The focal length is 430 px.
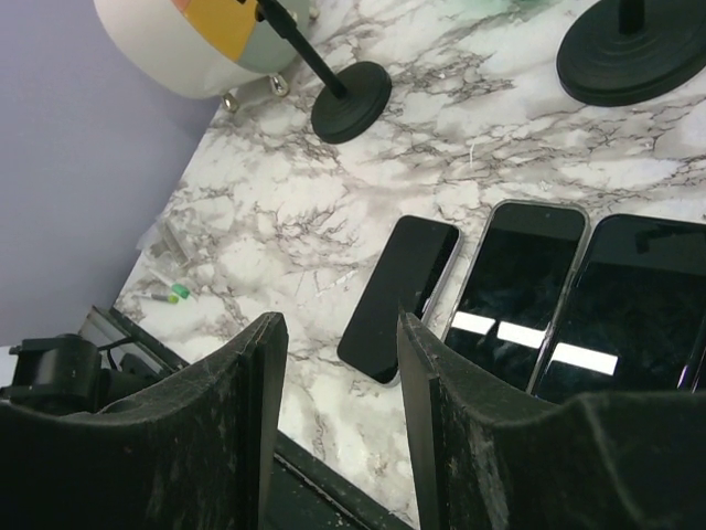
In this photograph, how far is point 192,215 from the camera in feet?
2.173

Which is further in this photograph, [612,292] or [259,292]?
[259,292]

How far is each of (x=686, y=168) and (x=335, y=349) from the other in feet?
0.992

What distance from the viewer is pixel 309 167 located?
53.6 centimetres

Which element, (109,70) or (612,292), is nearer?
(612,292)

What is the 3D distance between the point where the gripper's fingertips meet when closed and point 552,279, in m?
0.208

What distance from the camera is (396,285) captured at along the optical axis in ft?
1.241

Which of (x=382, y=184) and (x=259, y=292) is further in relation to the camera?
(x=259, y=292)

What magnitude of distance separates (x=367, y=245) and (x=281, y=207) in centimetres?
15.9

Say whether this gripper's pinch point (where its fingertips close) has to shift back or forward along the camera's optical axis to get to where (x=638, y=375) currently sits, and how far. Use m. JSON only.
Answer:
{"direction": "forward", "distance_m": 0.101}

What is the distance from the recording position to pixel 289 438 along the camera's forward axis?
39.4 cm

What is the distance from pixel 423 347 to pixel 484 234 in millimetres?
257

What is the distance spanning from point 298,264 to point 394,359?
175mm

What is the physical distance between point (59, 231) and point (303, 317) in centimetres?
49.6

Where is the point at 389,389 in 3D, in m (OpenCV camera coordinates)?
(0.027, 0.099, 0.353)

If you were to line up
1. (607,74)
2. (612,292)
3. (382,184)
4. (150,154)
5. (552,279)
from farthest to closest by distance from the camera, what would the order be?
1. (150,154)
2. (382,184)
3. (607,74)
4. (552,279)
5. (612,292)

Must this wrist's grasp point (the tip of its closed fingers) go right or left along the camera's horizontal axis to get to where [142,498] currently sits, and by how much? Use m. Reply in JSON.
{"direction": "left", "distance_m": 0.023}

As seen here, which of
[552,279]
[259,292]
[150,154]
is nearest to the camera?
[552,279]

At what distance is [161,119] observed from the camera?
75.4 cm

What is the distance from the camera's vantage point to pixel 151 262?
647mm

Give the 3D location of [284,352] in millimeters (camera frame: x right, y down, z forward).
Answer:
(-24, 28, 145)

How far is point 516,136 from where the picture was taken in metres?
0.376

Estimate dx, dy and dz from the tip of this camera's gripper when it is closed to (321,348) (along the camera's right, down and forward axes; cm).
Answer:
(-2.7, 5.7, 26.3)

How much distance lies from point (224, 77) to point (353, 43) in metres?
0.186

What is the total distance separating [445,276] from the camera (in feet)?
1.175

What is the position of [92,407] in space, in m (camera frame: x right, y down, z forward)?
(-0.275, 0.145, 0.445)

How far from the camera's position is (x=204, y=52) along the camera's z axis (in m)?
0.546
